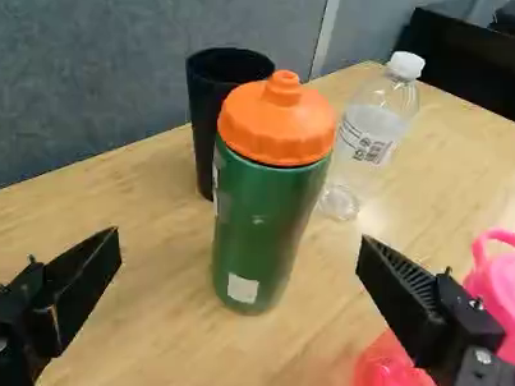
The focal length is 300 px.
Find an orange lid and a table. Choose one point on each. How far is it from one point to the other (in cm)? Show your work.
Orange lid: pixel (277, 125), depth ≈ 15.7 cm
Table: pixel (162, 366), depth ≈ 25.2 cm
Difference in the image plane ≈ 20.2 cm
Depth difference = 25.2 − 15.7 = 9.5 cm
Distance = √(difference in the image plane² + depth difference²) = √(20.2² + 9.5²) = 22.3 cm
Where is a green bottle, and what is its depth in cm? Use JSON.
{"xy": [265, 219], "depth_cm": 18.7}
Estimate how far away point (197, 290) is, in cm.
30.2
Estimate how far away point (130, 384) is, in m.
0.24
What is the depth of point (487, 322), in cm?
10.9
